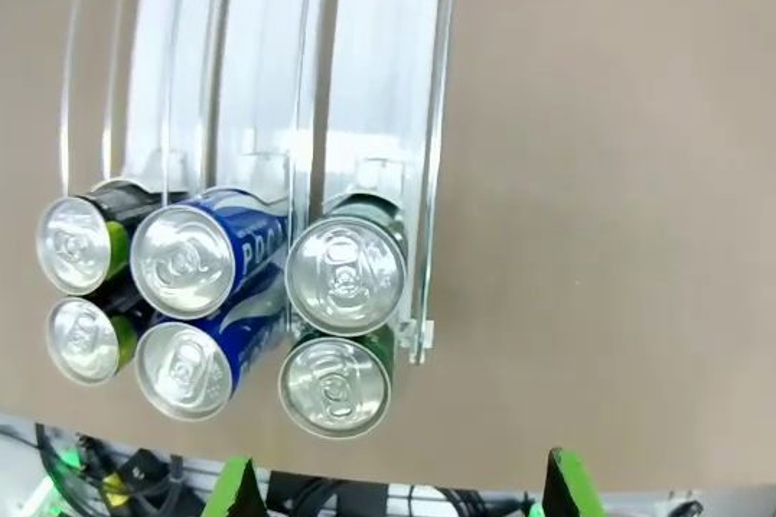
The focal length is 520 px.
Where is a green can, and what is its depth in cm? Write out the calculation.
Location: (335, 379)
Endpoints: (280, 382), (391, 382)
Span in pixels = 391 - 280 = 111 px
Physical span ≈ 5.0 cm
Depth = focal length * physical span / span in pixels = 520 * 5.0 / 111 = 23.4 cm
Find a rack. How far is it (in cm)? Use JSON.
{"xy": [287, 72], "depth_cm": 31.6}
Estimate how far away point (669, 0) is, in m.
0.30
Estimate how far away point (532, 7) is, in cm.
30.7
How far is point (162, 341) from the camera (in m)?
0.23
